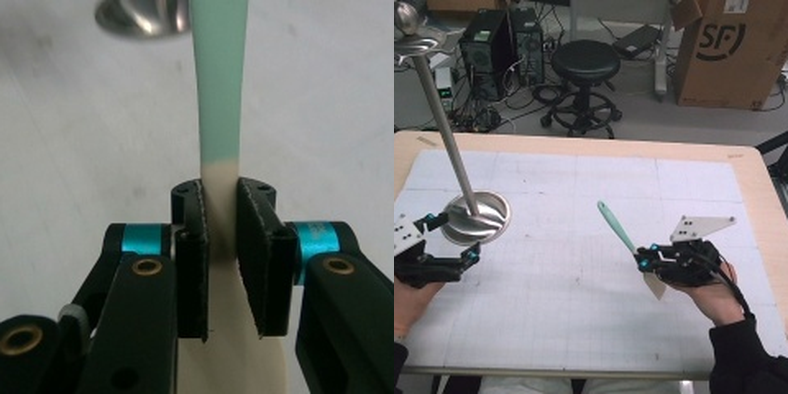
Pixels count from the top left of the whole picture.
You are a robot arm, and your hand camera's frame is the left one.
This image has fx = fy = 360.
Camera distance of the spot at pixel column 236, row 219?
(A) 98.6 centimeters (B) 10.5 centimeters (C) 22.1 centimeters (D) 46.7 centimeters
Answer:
B
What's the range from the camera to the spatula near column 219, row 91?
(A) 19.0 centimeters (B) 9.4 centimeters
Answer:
B
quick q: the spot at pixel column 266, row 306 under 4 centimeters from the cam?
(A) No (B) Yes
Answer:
A
